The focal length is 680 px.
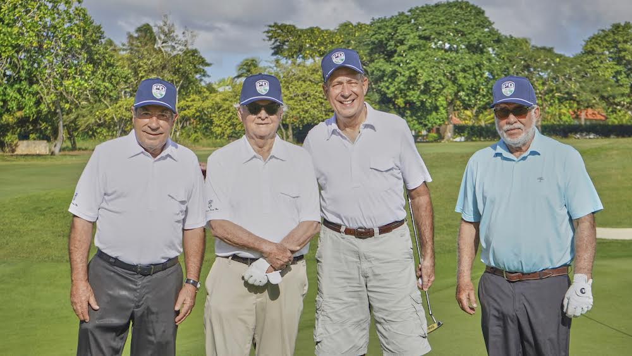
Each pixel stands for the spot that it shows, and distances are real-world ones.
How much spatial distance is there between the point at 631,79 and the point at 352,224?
7060 cm

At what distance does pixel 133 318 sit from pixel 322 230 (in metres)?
1.34

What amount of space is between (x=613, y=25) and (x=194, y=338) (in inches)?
2873

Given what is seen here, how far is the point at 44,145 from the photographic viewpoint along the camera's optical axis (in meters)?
43.1

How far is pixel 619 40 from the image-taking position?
69062 mm

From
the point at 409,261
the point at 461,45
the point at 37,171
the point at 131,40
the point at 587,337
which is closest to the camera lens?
the point at 409,261

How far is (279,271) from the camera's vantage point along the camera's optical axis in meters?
4.01

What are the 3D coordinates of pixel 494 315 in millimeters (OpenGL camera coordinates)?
(1029, -790, -3916)

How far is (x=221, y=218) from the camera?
13.1 ft

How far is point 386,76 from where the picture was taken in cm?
5725

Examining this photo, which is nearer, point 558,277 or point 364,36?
point 558,277

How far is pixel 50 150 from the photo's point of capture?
146 ft

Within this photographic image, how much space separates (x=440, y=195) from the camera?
21.5 metres

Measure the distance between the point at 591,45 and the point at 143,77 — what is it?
149ft

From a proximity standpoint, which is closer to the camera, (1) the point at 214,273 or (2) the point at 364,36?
(1) the point at 214,273

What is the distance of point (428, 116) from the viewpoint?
58.9 m

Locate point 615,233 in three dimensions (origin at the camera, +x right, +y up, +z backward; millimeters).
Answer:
(5950, -1104, -13484)

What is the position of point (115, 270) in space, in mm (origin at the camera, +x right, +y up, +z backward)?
(-1156, -533, -3926)

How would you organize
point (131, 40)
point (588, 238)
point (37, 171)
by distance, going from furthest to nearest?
point (131, 40) → point (37, 171) → point (588, 238)

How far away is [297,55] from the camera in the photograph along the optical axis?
73.8 metres

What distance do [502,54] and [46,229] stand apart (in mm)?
49378

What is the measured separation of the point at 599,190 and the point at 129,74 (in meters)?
37.3
